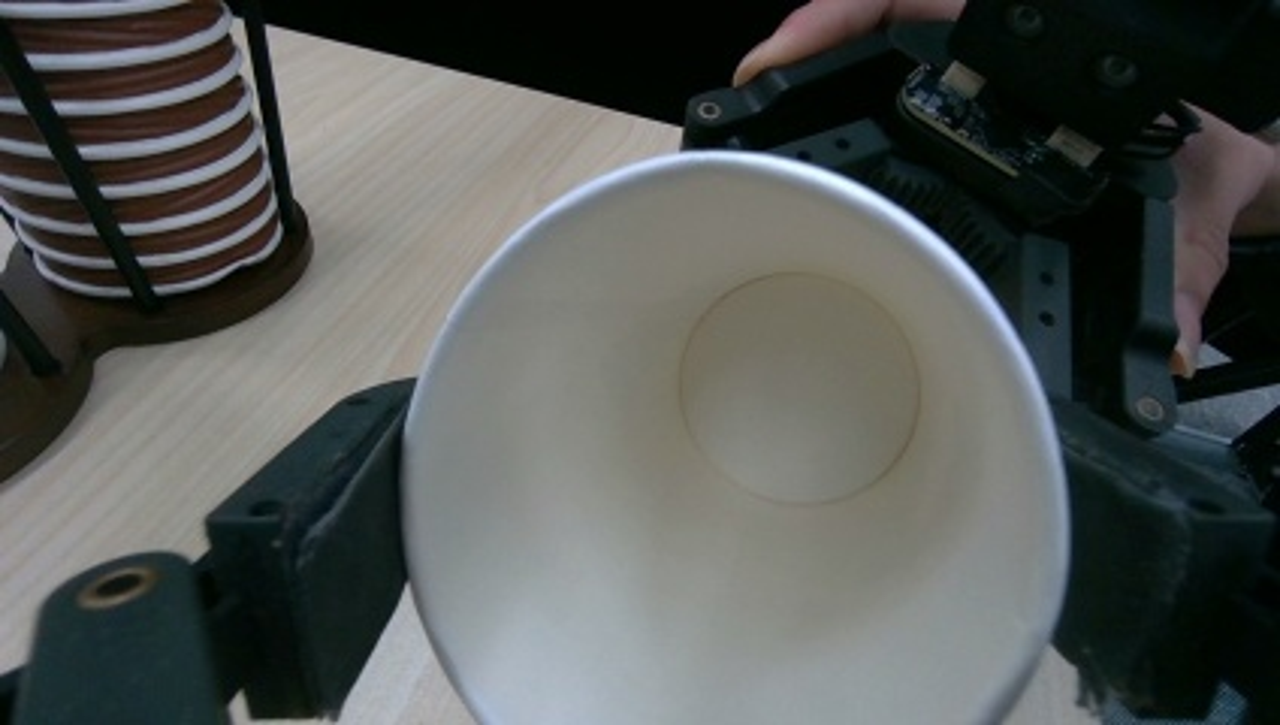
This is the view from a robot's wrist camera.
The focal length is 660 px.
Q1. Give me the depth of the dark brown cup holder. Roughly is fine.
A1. It's roughly 23 cm from the lens.

